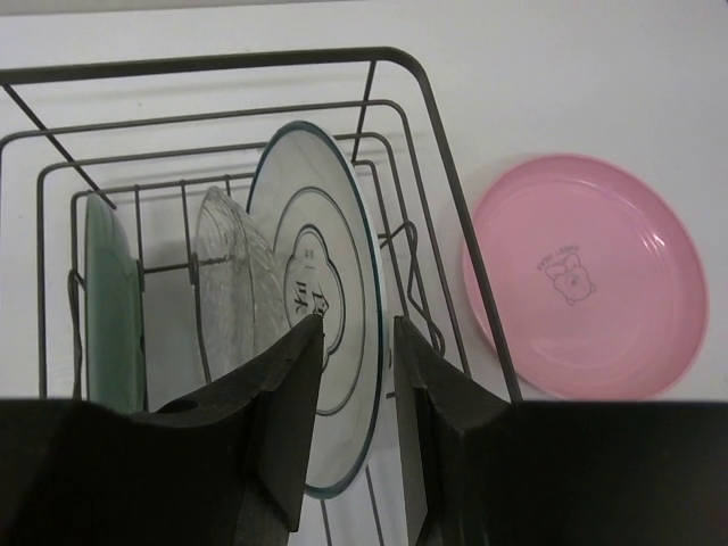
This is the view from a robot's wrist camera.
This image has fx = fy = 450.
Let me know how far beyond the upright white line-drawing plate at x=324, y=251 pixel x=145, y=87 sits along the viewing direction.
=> 155 millimetres
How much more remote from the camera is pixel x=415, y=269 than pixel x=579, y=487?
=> 306 millimetres
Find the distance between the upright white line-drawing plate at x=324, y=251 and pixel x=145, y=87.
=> 262 millimetres
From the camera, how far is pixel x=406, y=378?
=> 94 millimetres
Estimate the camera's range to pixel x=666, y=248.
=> 366 millimetres
